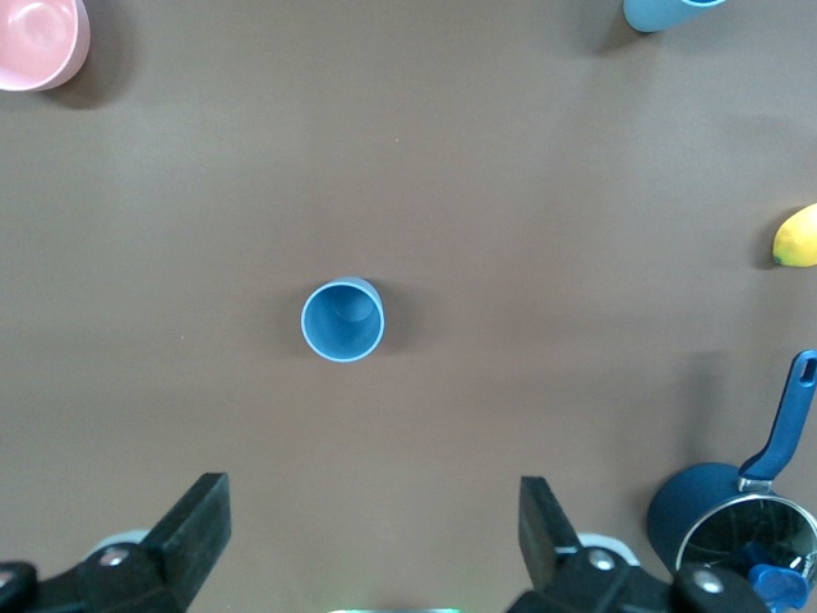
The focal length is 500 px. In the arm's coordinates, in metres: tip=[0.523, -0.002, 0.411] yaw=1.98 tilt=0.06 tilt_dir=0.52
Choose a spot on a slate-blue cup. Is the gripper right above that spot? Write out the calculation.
Slate-blue cup: at (341, 316)
Spot straight below the gripper: (396, 296)
Offset right in the image ≈ -0.063 m
Offset up in the image ≈ -0.022 m
Image right, in the arm's axes = (cos(yaw), sin(yaw)) = (cos(1.98), sin(1.98)) = (-0.398, 0.917)
Image up, in the arm's axes = (-sin(yaw), cos(yaw)) = (-0.917, -0.398)
Move = offset right · image right + offset up · image up = -0.063 · (-0.398, 0.917) + (-0.022) · (-0.917, -0.398) = (0.045, -0.049) m
Goal = tip + move = (0.523, -0.002) + (0.045, -0.049) = (0.568, -0.051) m
Length of the move = √(0.045² + (-0.049)²) = 0.067 m
Lined up (within 0.02 m)? 0.067 ≥ 0.02, so no
